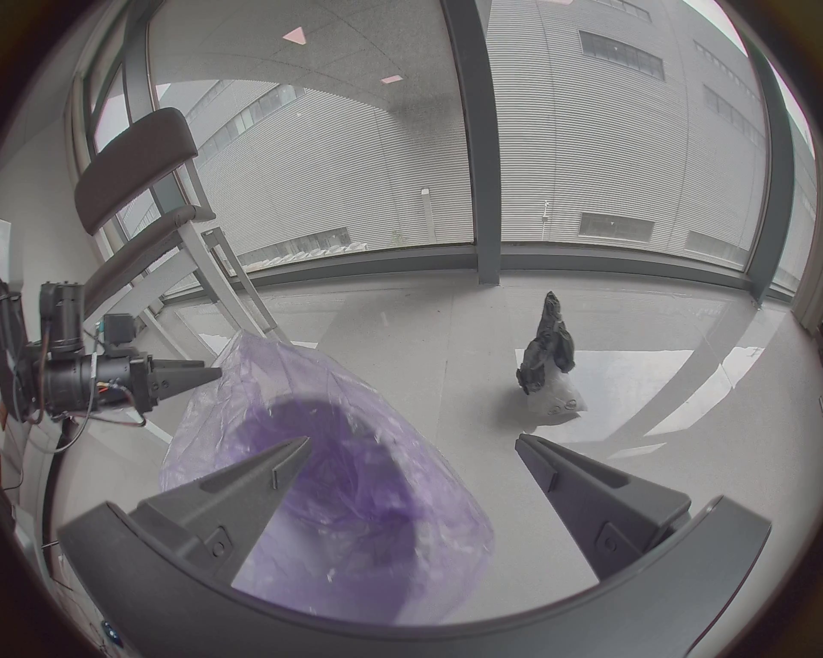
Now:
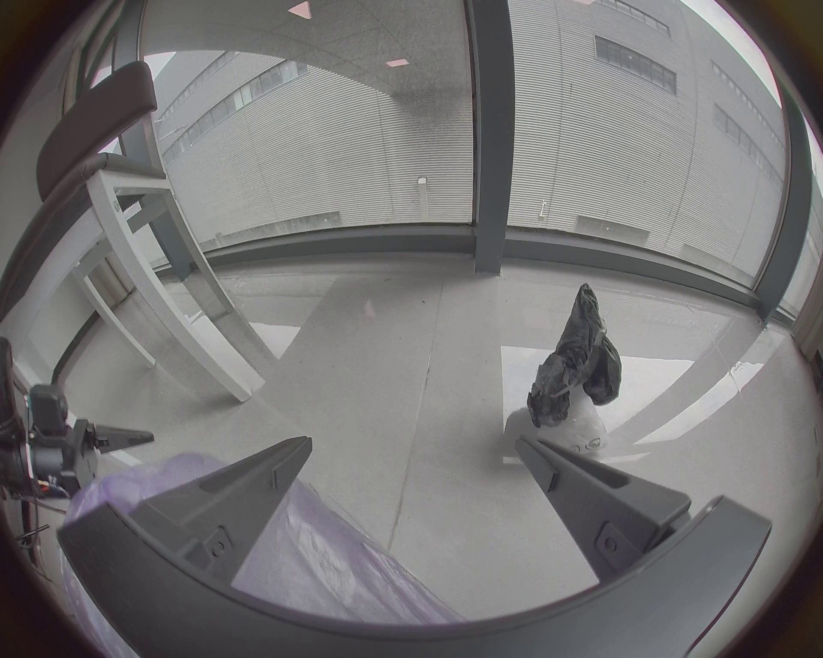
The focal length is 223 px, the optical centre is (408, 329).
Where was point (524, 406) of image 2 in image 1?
[518, 382]
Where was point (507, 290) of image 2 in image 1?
[504, 297]
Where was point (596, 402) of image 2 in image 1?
[563, 371]
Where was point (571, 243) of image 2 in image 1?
[557, 253]
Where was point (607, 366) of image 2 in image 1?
[563, 344]
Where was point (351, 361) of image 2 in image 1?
[387, 359]
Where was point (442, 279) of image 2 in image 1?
[452, 292]
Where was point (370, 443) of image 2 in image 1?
[408, 415]
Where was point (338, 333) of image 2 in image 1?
[374, 340]
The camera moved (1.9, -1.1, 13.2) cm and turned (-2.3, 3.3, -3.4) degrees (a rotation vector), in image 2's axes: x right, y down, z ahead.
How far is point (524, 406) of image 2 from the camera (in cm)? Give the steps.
Match in image 1: (518, 382)
Lens distortion: too large to triangulate
Estimated depth ~ 29.1 cm
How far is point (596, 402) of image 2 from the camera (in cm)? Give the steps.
Match in image 1: (563, 371)
Lens distortion: too large to triangulate
Estimated depth ~ 18.1 cm
